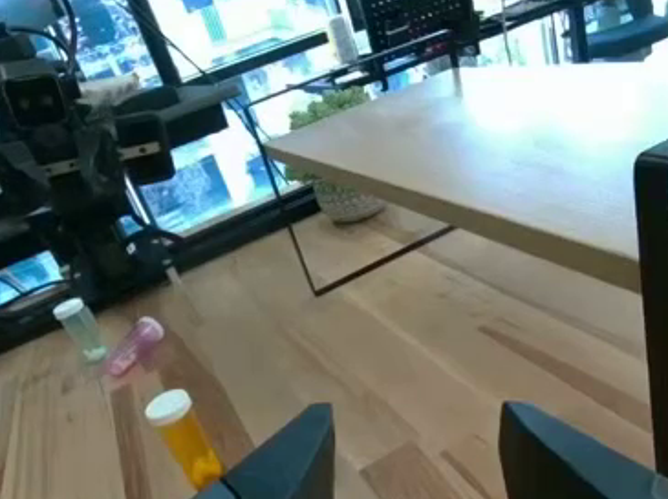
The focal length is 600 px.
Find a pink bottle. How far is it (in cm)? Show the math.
Pixel: (145, 335)
Edge pixels: (107, 372), (157, 322)
Apparent span = √((157 - 107)² + (372 - 322)²) = 71 px
Actual span ≈ 6.5 cm
Depth = focal length · actual span / apparent span = 600 · 6.5 / 71 = 54.9 cm
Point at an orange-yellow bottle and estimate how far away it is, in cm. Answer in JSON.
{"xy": [169, 412], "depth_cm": 34.3}
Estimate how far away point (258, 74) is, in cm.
347.7
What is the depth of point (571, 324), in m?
0.405
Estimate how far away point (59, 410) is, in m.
0.509
